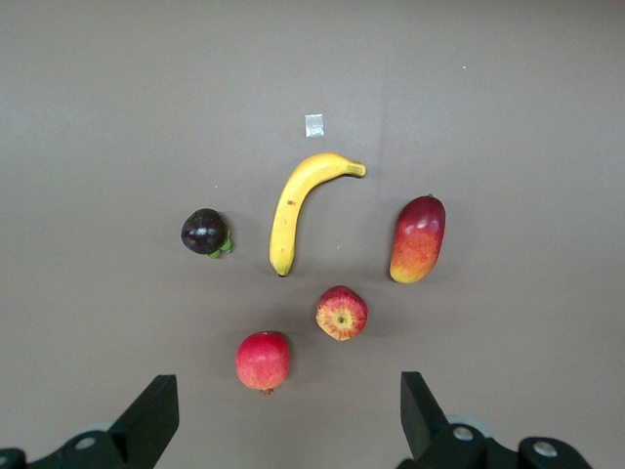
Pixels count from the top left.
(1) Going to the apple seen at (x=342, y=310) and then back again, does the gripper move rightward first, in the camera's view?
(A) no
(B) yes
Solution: B
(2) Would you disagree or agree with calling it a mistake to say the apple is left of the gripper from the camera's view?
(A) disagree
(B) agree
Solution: B
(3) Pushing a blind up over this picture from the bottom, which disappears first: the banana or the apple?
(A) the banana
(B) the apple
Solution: B
